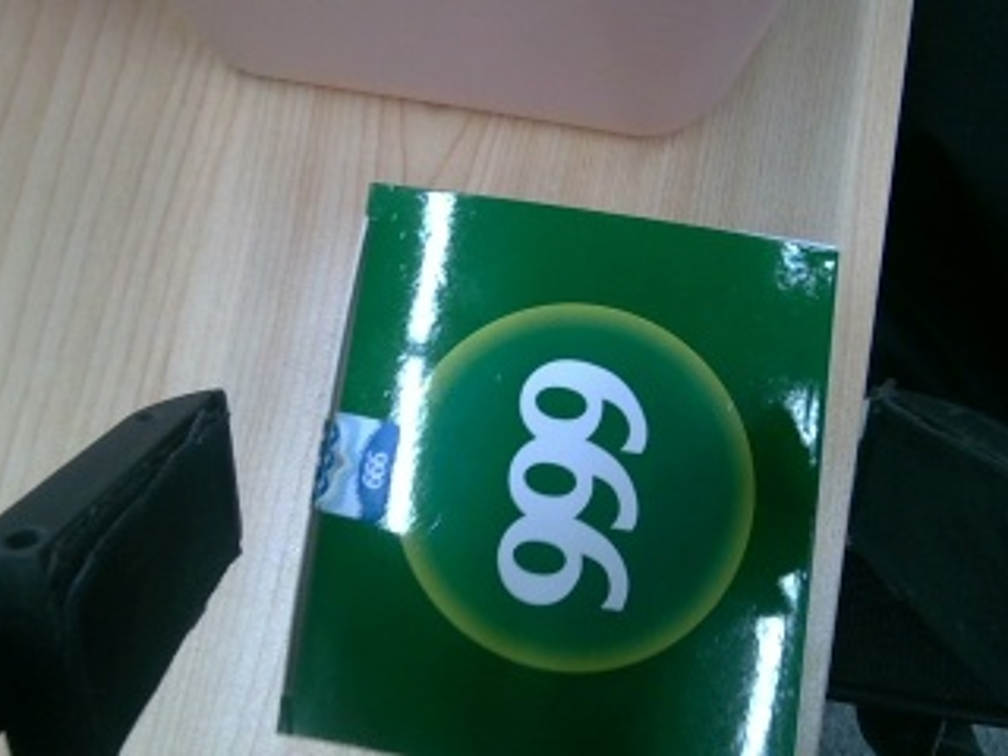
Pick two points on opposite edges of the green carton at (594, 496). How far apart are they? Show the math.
Actual size ≈ 7.3 cm
Endpoints: (323, 457), (809, 527)
Apparent size = sqrt((809 - 323)^2 + (527 - 457)^2) = 491 px
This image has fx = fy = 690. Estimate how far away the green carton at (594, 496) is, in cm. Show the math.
Distance = focal length * actual size / apparent size = 690 * 7.3 / 491 = 10.3 cm
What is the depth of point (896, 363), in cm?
23.7
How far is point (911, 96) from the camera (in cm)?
20.0
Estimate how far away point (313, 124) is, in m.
0.194
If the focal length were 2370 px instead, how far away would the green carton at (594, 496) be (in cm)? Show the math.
Distance = focal length * actual size / apparent size = 2370 * 7.3 / 491 = 35.2 cm
